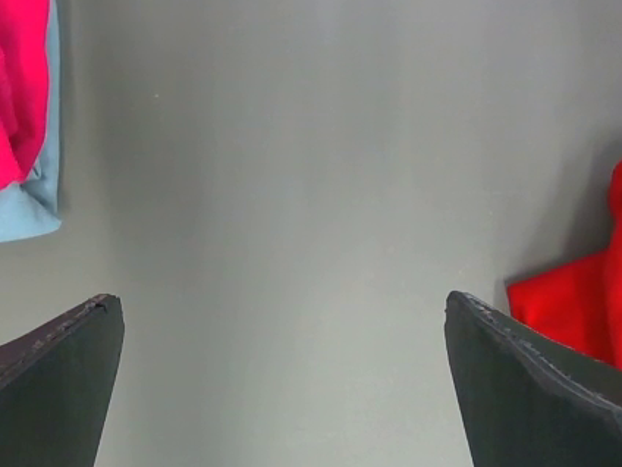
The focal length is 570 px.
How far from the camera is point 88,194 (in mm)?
293

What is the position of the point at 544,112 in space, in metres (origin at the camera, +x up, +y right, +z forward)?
(0.063, 0.122, 0.306)

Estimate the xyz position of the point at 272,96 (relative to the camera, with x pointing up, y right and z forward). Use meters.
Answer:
(0.071, -0.020, 0.294)

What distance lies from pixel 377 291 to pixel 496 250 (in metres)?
0.068

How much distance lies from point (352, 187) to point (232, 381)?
12.3 centimetres

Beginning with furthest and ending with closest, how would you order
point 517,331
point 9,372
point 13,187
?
1. point 13,187
2. point 517,331
3. point 9,372

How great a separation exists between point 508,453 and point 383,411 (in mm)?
219

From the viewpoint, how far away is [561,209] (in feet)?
1.028

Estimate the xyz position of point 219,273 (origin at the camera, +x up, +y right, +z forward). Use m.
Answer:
(-0.021, -0.049, 0.303)

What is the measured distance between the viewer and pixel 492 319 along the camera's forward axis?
123 millimetres

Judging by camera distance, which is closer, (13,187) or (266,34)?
(13,187)

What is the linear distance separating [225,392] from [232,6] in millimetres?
203

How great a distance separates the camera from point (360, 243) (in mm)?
307

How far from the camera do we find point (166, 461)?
1.028 feet

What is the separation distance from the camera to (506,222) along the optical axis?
0.312 metres

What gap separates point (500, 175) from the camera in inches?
12.15

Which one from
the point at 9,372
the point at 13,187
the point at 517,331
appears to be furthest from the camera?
the point at 13,187

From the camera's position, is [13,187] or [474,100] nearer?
[13,187]

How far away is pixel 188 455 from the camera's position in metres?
0.314

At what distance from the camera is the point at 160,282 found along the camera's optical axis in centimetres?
30.1

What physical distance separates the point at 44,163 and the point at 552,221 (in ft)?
0.862

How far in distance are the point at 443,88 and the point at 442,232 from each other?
7.5cm

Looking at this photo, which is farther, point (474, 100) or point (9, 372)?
point (474, 100)
